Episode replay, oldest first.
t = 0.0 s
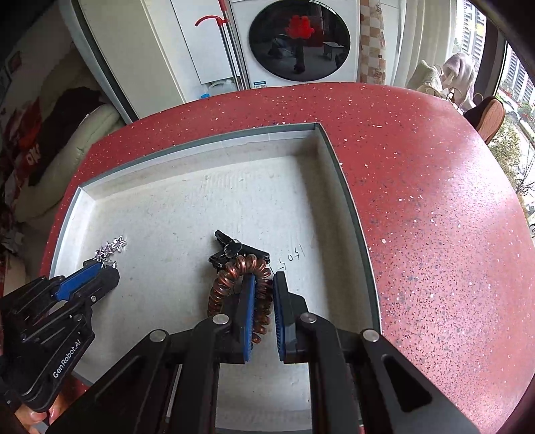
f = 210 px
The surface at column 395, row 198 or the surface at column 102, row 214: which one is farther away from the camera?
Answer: surface at column 102, row 214
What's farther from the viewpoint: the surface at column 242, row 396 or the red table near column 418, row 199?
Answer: red table near column 418, row 199
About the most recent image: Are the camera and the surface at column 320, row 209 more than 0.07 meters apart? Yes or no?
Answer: Yes
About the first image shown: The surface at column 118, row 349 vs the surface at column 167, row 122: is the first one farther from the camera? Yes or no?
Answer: No
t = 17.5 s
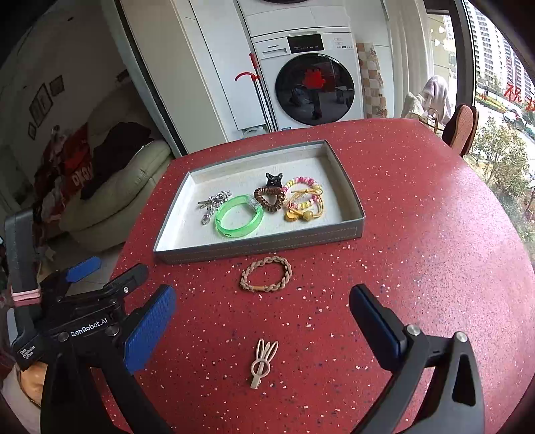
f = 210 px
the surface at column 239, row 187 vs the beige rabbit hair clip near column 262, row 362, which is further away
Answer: surface at column 239, row 187
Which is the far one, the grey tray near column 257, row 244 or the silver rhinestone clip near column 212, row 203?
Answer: silver rhinestone clip
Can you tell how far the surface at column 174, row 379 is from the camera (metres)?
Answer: 0.177
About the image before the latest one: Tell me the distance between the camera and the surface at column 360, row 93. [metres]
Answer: 0.229
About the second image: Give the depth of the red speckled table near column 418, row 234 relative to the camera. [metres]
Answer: 0.215
